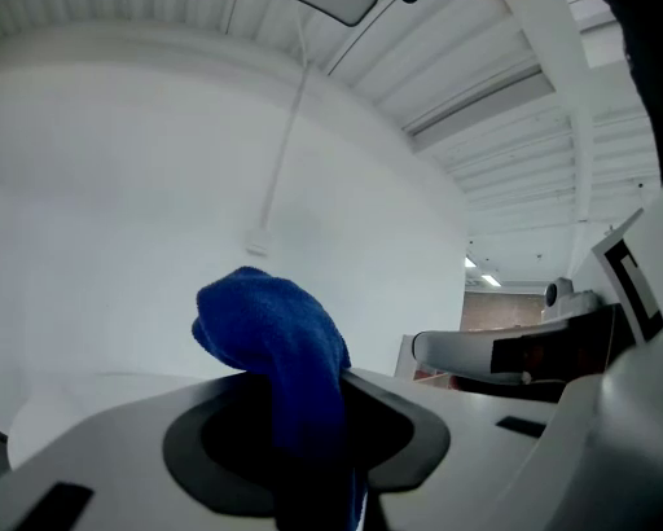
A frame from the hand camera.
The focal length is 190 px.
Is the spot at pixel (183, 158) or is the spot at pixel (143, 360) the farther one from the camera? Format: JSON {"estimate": "spot at pixel (183, 158)"}
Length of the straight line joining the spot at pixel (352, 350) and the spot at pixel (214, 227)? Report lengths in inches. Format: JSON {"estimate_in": 34.3}
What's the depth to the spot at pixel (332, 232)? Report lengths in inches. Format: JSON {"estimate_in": 36.8}
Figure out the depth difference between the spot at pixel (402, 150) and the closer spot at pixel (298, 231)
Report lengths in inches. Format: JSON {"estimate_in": 18.3}
